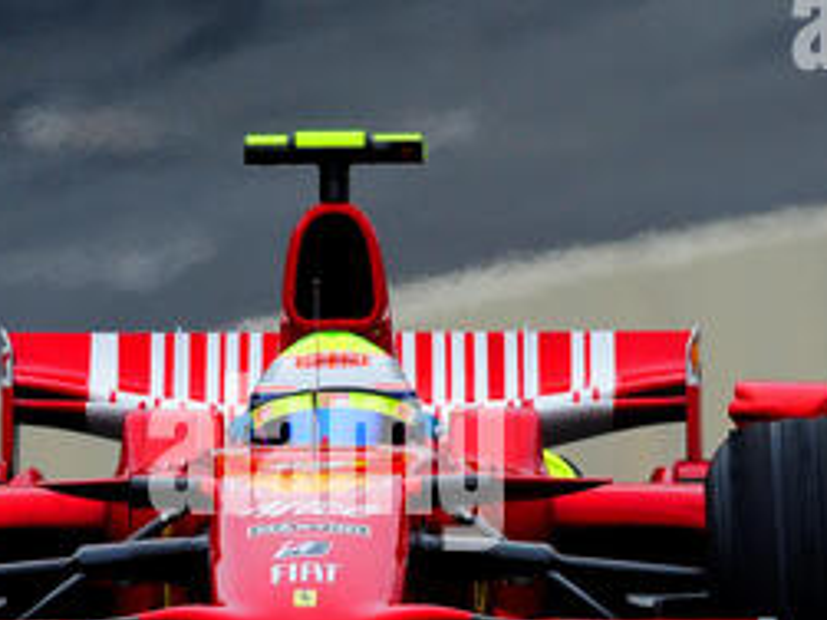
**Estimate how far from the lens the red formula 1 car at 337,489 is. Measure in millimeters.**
2750

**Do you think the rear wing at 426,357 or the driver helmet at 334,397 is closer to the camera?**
driver helmet

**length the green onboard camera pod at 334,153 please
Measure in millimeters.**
285

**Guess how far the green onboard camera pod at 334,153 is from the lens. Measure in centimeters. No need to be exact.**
373

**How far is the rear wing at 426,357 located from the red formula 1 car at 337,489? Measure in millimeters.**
1136

